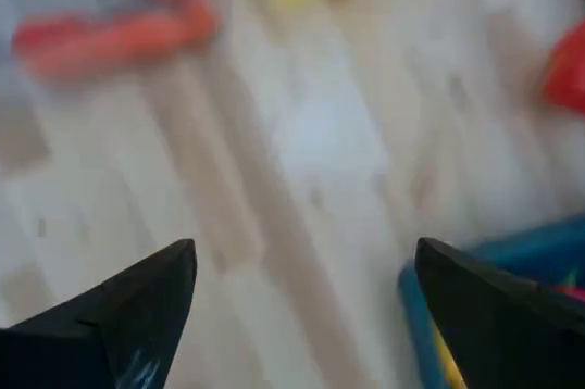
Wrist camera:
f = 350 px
Compute the distance along the gripper's forward axis from the finger tips to the red tomato near (x=580, y=88).
[a] 89.6 cm [b] 42.1 cm [c] 19.8 cm [d] 190.5 cm
Answer:
c
Which way to the red tomato near (x=580, y=88) from the tool tip, left or right?
[a] left [b] right
Answer:
b
How far do you have to raise or lower the gripper, in its own frame, to point straight at the red tomato near (x=580, y=88)?
[a] up 3.8 cm [b] down 3.8 cm
Answer:
a
